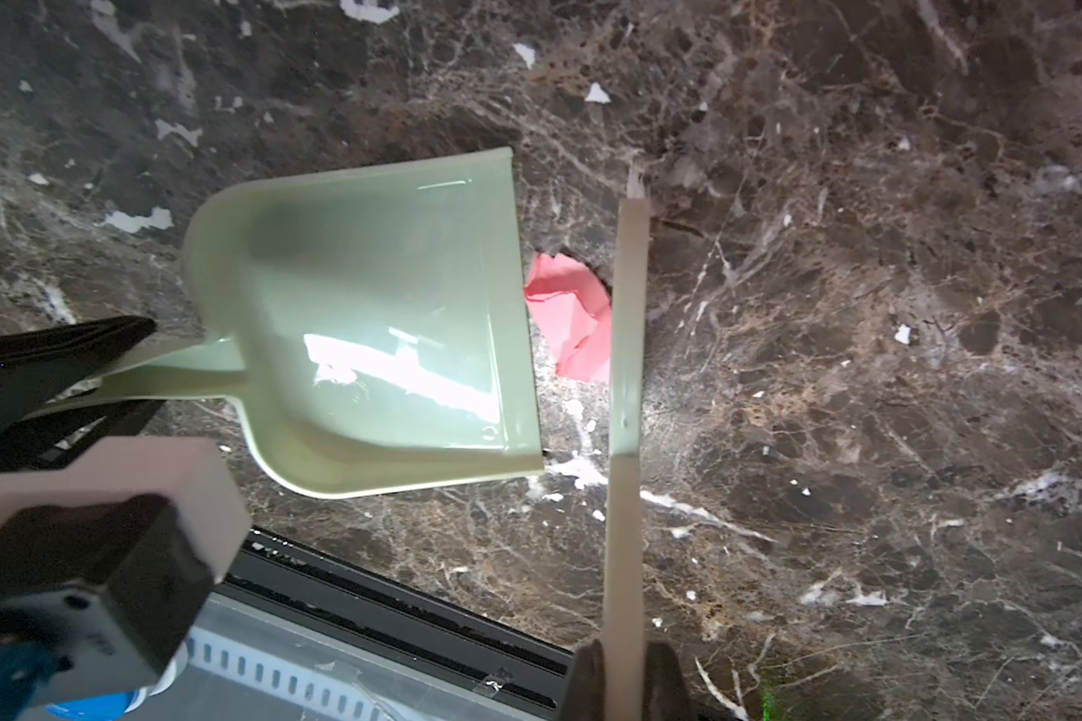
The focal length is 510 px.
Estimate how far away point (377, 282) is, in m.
0.21
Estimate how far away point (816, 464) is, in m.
0.23
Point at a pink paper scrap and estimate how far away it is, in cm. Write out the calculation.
Location: (573, 316)
Endpoints: (567, 255), (567, 378)
Size in the image = 378 - 255 = 123 px
Actual size ≈ 5.1 cm
Distance = focal length · actual size / size in the image = 510 · 5.1 / 123 = 21.1 cm
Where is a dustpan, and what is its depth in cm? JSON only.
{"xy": [371, 324], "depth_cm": 21.9}
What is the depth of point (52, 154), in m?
0.21
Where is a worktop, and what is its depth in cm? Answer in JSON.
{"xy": [996, 309], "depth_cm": 20.0}
